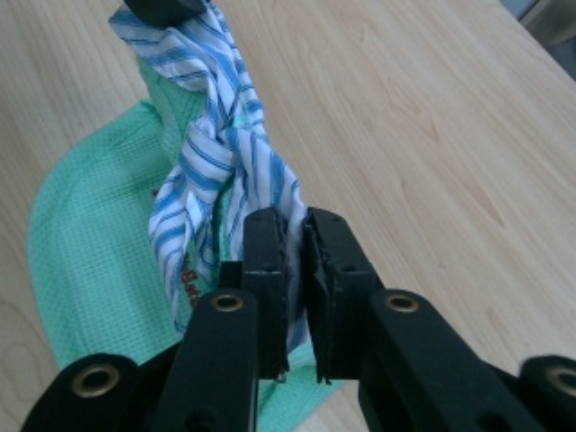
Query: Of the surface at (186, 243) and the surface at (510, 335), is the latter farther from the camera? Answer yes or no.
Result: yes
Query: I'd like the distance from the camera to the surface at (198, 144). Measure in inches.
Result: 3.9 inches
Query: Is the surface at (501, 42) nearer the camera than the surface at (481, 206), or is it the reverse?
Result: the surface at (481, 206)
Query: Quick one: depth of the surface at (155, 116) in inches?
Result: 8.7 inches
